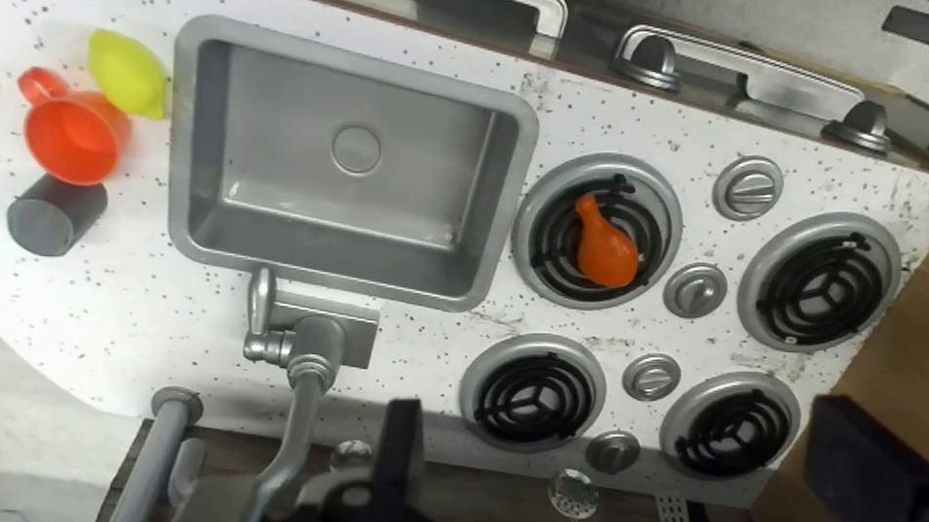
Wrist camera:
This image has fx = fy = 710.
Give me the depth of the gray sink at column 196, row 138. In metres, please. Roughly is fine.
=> The distance between the lens and the gray sink at column 196, row 138 is 0.50 metres.
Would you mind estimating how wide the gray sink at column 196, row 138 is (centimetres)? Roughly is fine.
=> In reality, the gray sink at column 196, row 138 is 25 centimetres wide.
